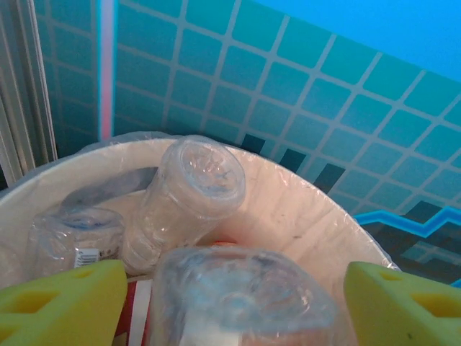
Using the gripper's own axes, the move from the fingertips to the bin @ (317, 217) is 7.0 centimetres right, 6.9 centimetres down and 12.8 centimetres forward.
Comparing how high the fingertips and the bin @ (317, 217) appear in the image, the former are lower.
